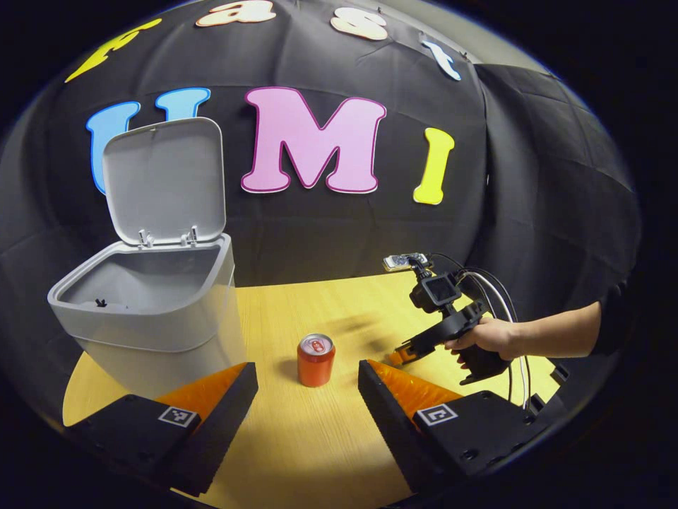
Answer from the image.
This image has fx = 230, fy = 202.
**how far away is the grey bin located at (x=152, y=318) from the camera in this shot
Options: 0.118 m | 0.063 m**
0.118 m

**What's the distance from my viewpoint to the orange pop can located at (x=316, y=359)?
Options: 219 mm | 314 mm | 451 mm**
314 mm

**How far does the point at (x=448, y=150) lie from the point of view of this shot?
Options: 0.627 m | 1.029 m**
0.627 m

